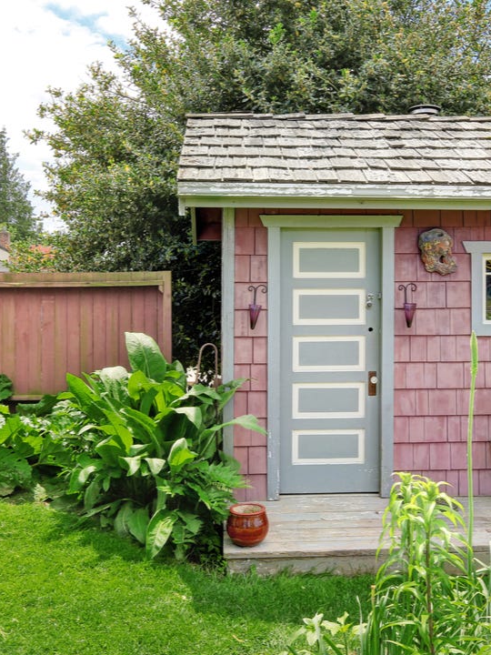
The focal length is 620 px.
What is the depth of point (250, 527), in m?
3.82
